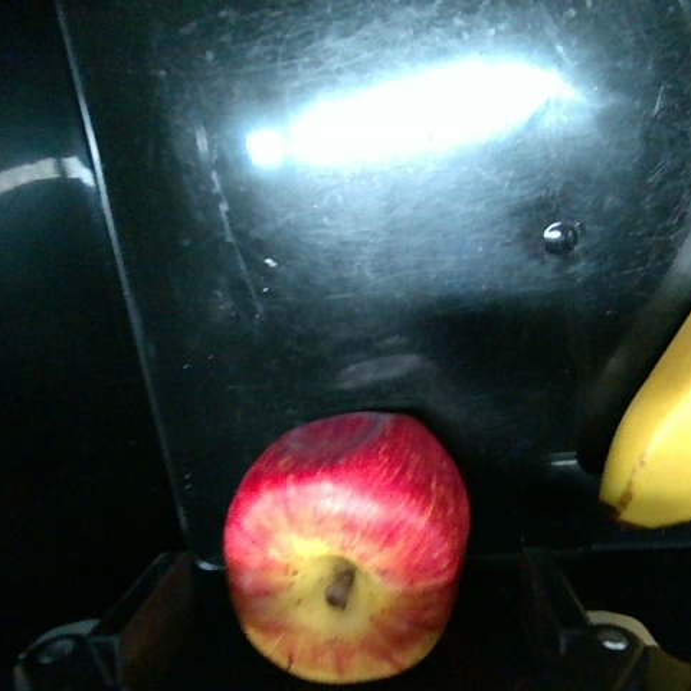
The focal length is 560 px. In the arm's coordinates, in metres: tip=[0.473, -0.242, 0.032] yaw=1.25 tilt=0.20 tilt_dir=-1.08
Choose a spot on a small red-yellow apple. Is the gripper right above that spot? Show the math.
Small red-yellow apple: at (347, 562)
Spot straight below the gripper: (359, 562)
Gap right in the picture ~ 0.002 m
Gap up in the picture ~ 0.014 m
Picture right, in the arm's axes = (cos(yaw), sin(yaw)) = (cos(1.25), sin(1.25)) = (0.315, 0.949)
Picture up, in the arm's axes = (-sin(yaw), cos(yaw)) = (-0.949, 0.315)
Move = gap right * picture right + gap up * picture up = 0.002 * (0.315, 0.949) + 0.014 * (-0.949, 0.315) = (-0.013, 0.006) m
New position = tip + move = (0.473, -0.242) + (-0.013, 0.006) = (0.460, -0.236) m
Length of the move = sqrt((-0.013)**2 + 0.006**2) = 0.014 m
Lined up (within 0.02 m)? 0.014 < 0.02, so yes
